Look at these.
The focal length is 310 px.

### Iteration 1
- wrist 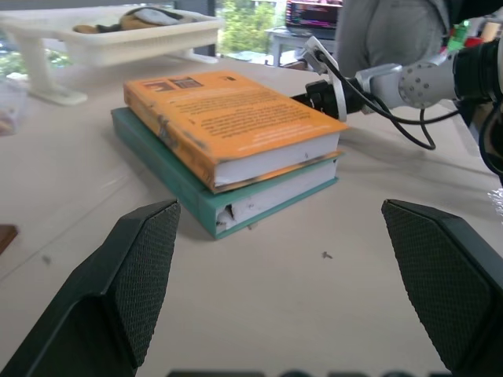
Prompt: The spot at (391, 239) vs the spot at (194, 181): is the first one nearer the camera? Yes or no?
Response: yes

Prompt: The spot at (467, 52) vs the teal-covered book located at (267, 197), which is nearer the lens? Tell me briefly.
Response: the teal-covered book located at (267, 197)

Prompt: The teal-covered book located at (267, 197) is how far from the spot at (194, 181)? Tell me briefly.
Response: approx 0.065 meters

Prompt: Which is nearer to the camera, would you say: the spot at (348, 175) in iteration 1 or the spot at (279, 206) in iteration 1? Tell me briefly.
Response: the spot at (279, 206) in iteration 1


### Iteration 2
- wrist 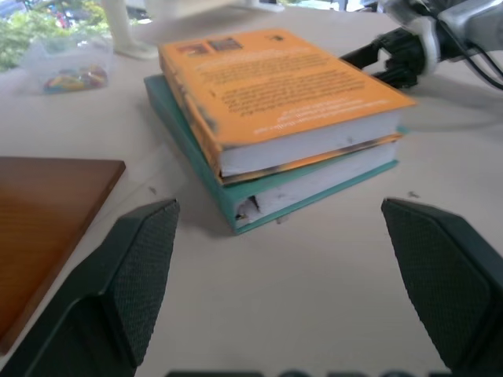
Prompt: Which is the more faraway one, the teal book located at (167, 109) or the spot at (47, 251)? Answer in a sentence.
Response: The teal book located at (167, 109) sits farther back.

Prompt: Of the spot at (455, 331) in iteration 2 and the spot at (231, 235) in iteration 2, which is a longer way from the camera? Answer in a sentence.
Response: That's the spot at (231, 235) in iteration 2.

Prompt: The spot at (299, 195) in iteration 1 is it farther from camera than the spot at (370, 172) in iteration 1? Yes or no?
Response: no

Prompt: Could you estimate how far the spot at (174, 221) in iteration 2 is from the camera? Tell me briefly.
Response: Around 0.099 meters.

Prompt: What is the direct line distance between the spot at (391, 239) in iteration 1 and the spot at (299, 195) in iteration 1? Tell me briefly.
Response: Around 0.202 meters, point to point.

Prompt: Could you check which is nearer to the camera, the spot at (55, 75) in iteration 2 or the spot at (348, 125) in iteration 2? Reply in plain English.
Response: The spot at (348, 125) in iteration 2, by the look of it.

